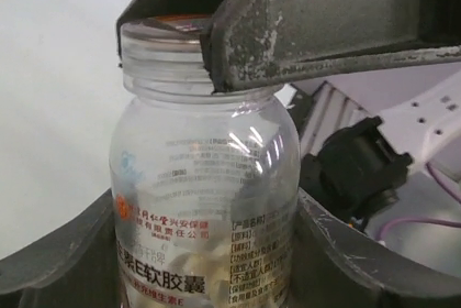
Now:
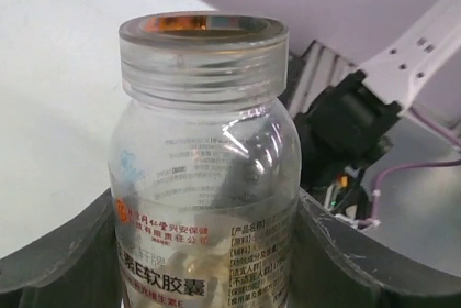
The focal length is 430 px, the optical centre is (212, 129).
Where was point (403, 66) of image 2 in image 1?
[422, 120]
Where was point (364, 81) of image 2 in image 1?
[380, 128]
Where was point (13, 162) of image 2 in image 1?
[15, 185]
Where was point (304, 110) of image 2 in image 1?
[313, 152]
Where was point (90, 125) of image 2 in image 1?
[97, 152]
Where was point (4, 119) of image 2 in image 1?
[10, 139]
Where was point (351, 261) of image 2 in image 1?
on the gripper
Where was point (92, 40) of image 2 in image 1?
[106, 64]
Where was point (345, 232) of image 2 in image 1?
on the gripper
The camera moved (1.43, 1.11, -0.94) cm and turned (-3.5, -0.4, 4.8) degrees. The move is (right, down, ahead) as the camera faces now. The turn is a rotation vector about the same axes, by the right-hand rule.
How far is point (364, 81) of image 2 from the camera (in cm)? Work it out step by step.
Match in image 1: (380, 128)
Lens distortion: small
Corrected for the turn = (380, 128) rotated by (3.5, 0.4, -4.8) degrees = (382, 87)
Parallax in x = 382 - 364 = 18 px
Pixels from centre = 382 - 212 = 170 px
Depth = (focal length * move right - pixels from centre * move ahead) / parallax = (430 * 1.43 - 170 * (-0.94)) / 18 = (614.9 - (-159.8)) / 18 = 774.7 / 18 = 43.0 cm
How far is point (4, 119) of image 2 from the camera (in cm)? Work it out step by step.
Match in image 1: (10, 139)
Lens distortion: small
Corrected for the turn = (10, 139) rotated by (3.5, 0.4, -4.8) degrees = (14, 129)
Parallax in x = 14 - 4 = 10 px
Pixels from centre = 14 - 212 = -198 px
Depth = (focal length * move right - pixels from centre * move ahead) / parallax = (430 * 1.43 - (-198) * (-0.94)) / 10 = (614.9 - 186.12) / 10 = 428.78 / 10 = 42.9 cm
